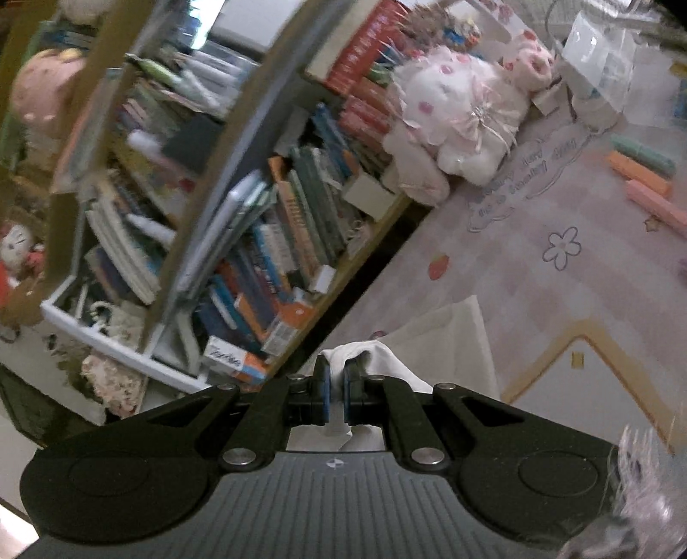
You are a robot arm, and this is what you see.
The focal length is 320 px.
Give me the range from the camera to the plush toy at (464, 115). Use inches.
Roughly 12.6 in
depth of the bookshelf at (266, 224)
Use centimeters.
Roughly 58.0 cm
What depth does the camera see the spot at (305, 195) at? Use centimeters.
Roughly 54.4 cm
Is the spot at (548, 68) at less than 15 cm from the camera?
No
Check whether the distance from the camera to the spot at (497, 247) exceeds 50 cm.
No
